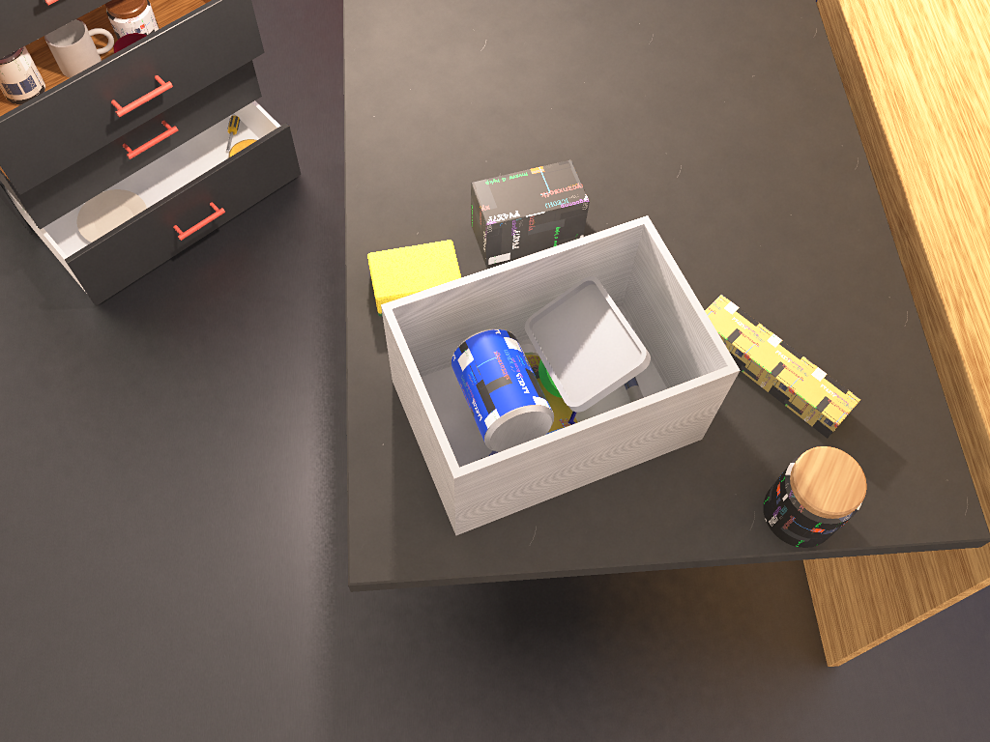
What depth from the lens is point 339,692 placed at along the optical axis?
64.25 inches

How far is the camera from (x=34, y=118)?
158.4cm

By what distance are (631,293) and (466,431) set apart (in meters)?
0.251

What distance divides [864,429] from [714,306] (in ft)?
0.722

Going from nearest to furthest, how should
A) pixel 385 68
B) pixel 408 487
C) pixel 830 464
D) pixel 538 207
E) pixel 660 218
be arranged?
pixel 830 464
pixel 408 487
pixel 538 207
pixel 660 218
pixel 385 68

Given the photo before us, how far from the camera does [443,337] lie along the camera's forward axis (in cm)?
105.0

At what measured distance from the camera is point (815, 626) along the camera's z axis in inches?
67.12

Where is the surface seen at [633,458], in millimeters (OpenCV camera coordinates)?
(151, 95, 1044)

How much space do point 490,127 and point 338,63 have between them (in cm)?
114.7

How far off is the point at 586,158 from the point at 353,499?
551 millimetres

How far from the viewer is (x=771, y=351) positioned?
1.099 meters

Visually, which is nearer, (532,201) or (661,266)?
(661,266)

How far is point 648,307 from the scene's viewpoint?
1082mm

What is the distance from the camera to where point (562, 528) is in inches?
40.66

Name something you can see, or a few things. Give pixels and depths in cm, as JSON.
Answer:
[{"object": "tray", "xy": [586, 344], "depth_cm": 98.7}, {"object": "box", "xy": [528, 211], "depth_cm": 112.4}]

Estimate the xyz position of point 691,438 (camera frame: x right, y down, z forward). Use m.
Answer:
(0.219, 0.075, 1.066)

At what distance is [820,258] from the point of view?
120.5 centimetres

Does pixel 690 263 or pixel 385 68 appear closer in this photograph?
pixel 690 263
